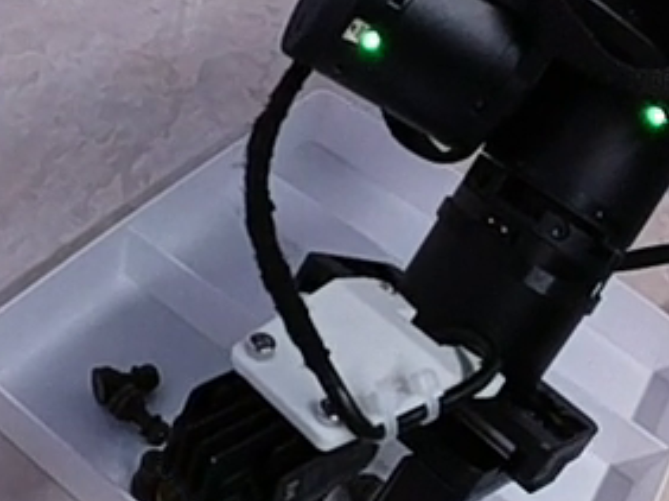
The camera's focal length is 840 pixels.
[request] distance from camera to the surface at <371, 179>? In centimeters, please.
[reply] 48.2
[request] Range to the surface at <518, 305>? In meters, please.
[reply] 0.246
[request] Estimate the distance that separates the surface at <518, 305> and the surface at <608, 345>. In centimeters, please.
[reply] 22.7
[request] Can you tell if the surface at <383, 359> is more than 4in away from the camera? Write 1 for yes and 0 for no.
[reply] 1
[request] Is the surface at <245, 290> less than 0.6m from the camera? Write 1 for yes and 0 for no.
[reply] 1
